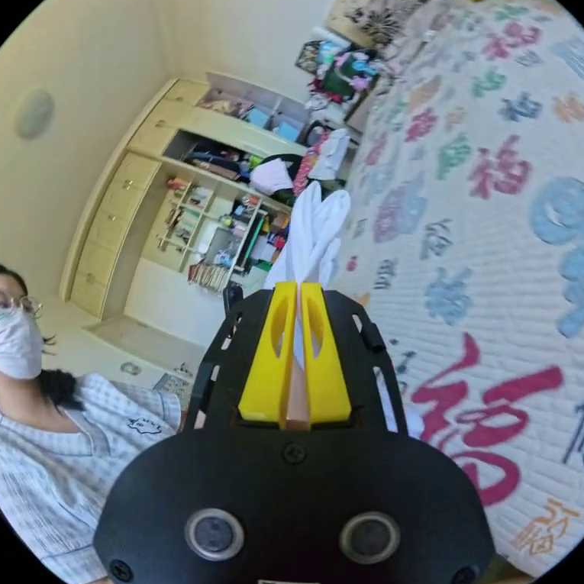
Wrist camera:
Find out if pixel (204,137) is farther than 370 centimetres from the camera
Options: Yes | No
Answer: No
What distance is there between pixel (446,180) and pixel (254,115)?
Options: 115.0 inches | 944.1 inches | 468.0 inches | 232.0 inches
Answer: 115.0 inches
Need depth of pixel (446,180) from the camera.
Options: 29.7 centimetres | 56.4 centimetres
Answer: 29.7 centimetres
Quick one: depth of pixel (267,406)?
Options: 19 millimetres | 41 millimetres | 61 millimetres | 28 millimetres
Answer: 61 millimetres
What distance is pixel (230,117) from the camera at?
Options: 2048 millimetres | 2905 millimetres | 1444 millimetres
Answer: 2048 millimetres
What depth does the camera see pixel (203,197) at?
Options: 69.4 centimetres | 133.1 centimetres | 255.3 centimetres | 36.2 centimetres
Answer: 255.3 centimetres
